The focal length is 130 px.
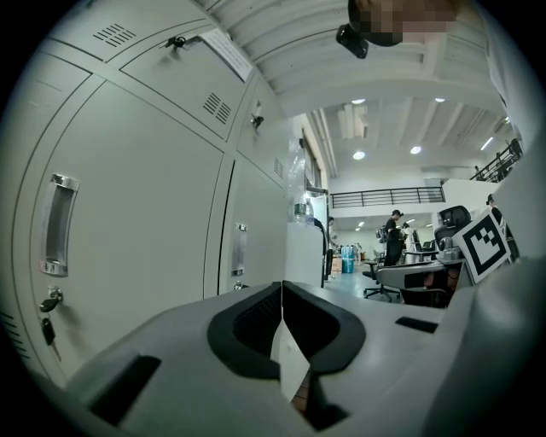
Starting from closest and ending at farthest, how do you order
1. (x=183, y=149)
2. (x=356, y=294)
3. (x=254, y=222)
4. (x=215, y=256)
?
(x=183, y=149), (x=215, y=256), (x=254, y=222), (x=356, y=294)

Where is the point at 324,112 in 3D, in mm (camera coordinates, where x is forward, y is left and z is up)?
(3290, -1523, 3417)

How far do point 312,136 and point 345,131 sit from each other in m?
1.33

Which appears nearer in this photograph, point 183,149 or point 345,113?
point 183,149

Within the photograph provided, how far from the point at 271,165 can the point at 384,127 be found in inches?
215.63

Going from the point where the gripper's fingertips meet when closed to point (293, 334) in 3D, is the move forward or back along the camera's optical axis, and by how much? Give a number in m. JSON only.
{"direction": "back", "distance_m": 0.029}

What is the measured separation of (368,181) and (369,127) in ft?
7.58

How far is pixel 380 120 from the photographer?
2.92 m

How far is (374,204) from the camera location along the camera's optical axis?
4726 millimetres

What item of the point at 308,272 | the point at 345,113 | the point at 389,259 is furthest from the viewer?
the point at 345,113

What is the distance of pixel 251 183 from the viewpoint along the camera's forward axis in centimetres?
32.2

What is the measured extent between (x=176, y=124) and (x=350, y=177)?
21.088 feet

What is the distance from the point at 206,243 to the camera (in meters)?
0.21

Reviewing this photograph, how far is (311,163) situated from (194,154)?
4807mm

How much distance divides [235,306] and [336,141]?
5689mm

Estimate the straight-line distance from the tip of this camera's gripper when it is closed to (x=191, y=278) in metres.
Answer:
0.17

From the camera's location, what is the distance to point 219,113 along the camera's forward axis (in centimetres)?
22.9

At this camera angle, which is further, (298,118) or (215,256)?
(298,118)

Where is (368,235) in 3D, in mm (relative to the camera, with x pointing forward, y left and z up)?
(4643, -3787, -665)

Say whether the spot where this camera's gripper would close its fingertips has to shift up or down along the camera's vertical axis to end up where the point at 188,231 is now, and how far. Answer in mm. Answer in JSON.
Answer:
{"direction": "up", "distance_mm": 33}

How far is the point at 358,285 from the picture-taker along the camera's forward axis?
234.2cm

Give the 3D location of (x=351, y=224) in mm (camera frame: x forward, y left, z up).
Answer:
(5248, -3319, -223)

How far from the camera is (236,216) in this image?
0.27 metres

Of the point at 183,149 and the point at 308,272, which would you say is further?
the point at 308,272

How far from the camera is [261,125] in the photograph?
0.37 meters

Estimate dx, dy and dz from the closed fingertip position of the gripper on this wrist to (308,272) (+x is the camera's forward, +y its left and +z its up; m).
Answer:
(0.434, -0.133, -0.187)

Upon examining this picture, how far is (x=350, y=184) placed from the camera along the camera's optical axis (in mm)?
5211
